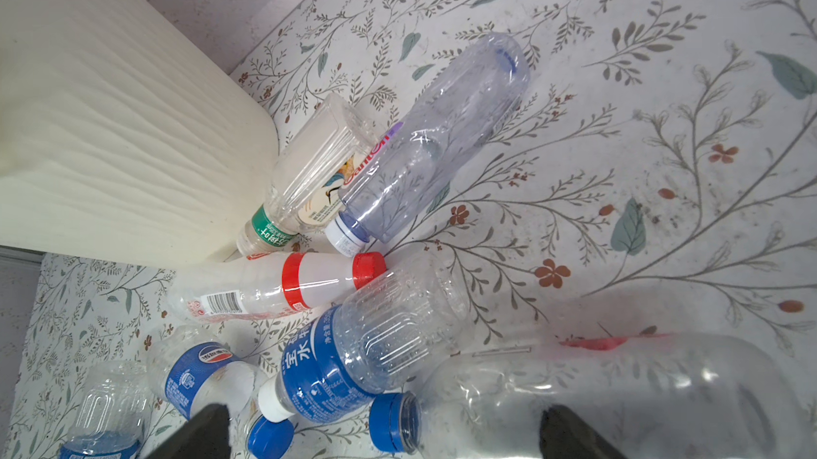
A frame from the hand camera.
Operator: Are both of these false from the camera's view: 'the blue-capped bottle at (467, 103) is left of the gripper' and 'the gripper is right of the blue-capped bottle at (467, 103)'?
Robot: yes
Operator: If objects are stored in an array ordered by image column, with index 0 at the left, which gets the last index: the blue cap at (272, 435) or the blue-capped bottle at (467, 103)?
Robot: the blue-capped bottle
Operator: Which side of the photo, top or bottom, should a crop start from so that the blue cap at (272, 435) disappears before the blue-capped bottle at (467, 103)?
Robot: bottom
